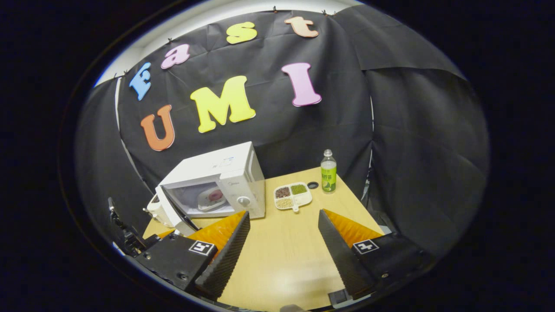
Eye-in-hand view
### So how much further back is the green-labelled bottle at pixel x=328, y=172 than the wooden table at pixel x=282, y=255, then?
approximately 15.7 centimetres

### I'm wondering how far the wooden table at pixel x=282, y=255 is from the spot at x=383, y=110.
approximately 95.6 centimetres

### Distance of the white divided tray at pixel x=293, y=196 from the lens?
approximately 57.4 centimetres

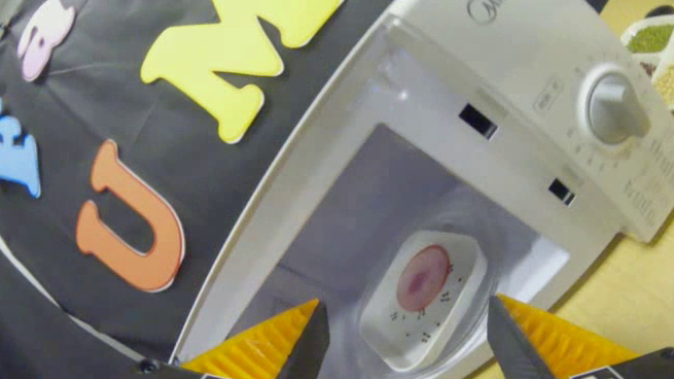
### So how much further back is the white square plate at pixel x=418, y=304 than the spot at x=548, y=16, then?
approximately 21.6 centimetres

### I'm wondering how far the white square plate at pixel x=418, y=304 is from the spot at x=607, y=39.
approximately 31.5 centimetres

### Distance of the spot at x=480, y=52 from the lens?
approximately 11.5 centimetres

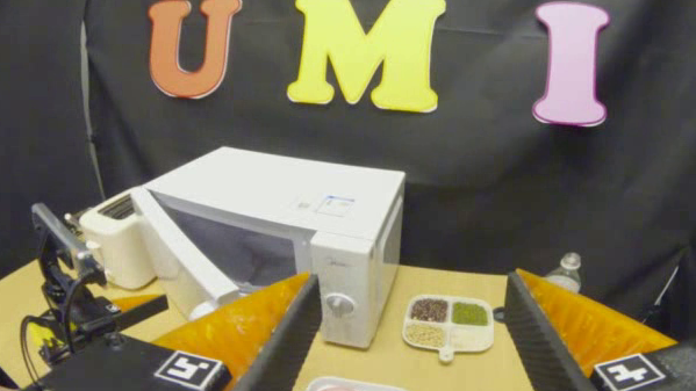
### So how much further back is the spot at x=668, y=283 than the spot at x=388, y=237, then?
approximately 16.2 centimetres

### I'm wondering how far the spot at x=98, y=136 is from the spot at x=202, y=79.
approximately 57.8 centimetres

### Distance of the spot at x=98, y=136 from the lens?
approximately 111.0 centimetres

